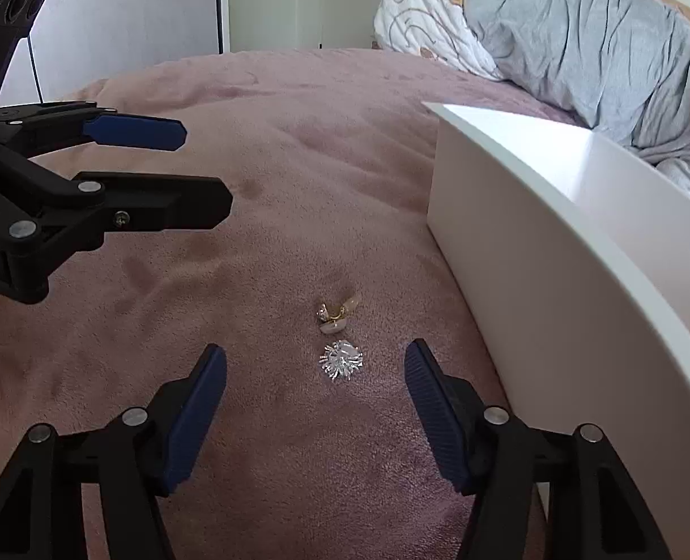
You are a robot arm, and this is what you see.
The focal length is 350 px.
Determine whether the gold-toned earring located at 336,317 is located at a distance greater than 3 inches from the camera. yes
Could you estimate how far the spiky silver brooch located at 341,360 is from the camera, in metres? 0.167 metres
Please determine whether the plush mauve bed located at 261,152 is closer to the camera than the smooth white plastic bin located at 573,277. no
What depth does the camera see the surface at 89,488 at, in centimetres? 9.8 centimetres
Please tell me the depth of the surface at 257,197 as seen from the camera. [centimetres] 25.6 centimetres
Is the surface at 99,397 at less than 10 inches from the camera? yes
